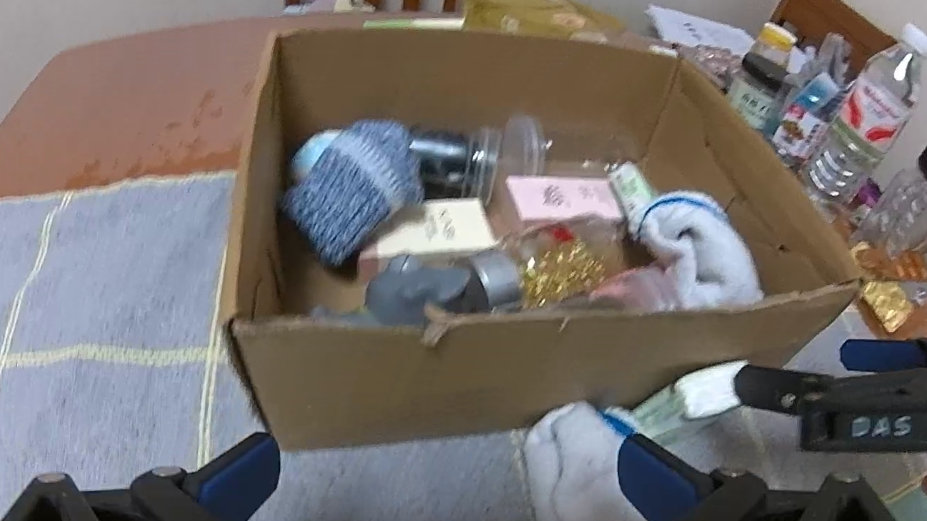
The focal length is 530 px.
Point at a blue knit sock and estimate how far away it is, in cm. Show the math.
Position in the image: (366, 175)
Endpoints: (300, 229), (408, 145)
Span in the image = √((408 - 300)² + (229 - 145)²) = 137 px
Physical span ≈ 6.9 cm
Distance = focal length × physical span / span in the image = 530 × 6.9 / 137 = 26.7 cm
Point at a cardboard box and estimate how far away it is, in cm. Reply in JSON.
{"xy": [326, 382], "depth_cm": 18.1}
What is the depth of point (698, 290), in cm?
25.1
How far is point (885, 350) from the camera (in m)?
0.219
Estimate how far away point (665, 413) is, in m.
0.230
